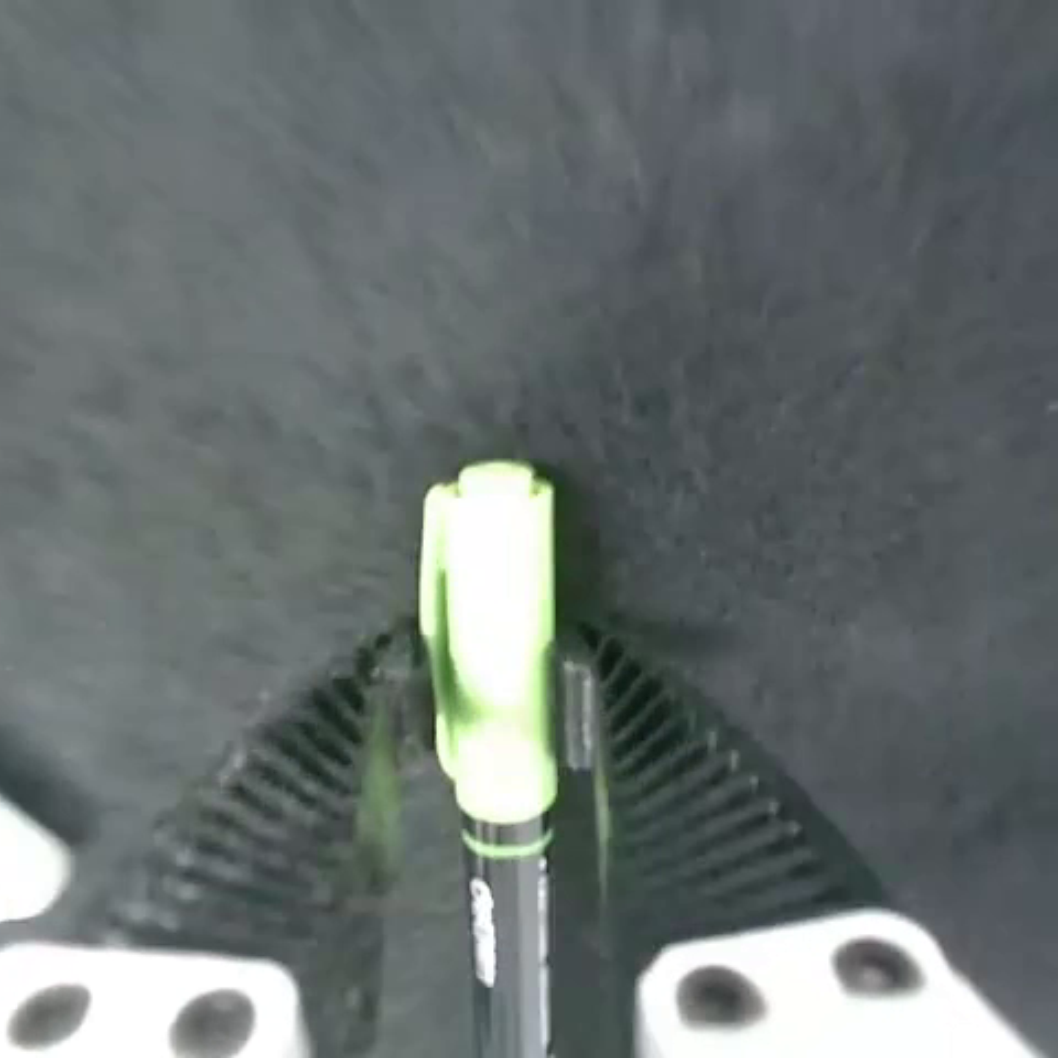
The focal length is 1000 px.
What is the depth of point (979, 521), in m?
0.12
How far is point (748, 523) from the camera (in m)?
0.12
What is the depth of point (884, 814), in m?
0.14
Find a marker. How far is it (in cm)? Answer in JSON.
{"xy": [488, 523], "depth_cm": 11.2}
